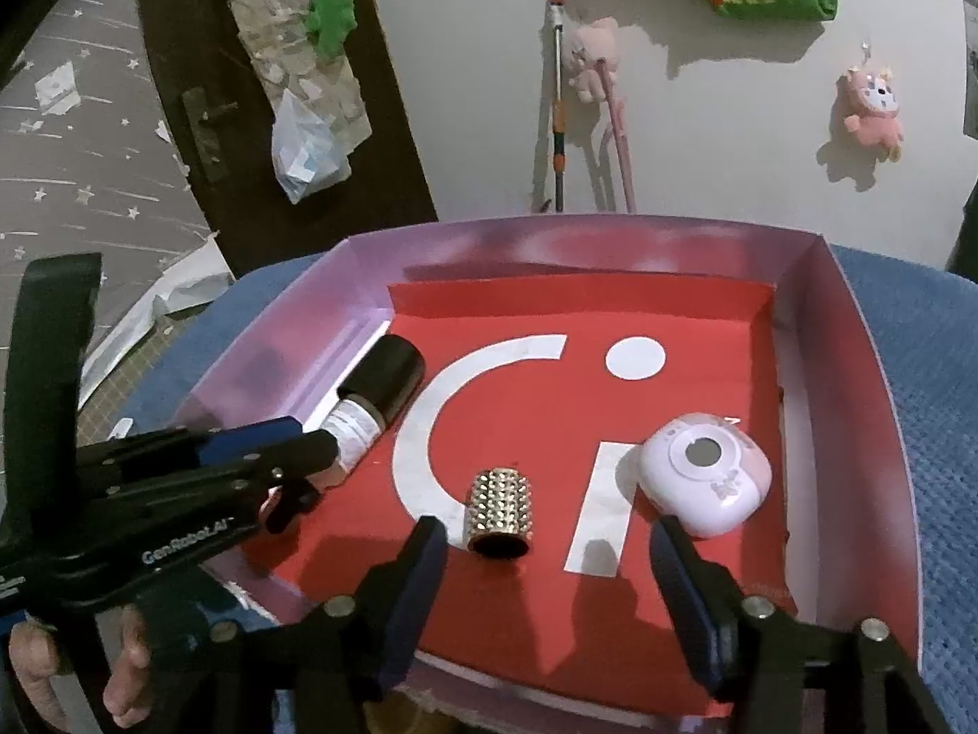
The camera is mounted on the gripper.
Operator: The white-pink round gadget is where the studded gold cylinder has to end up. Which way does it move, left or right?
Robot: right
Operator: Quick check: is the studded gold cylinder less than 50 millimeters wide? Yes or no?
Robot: yes
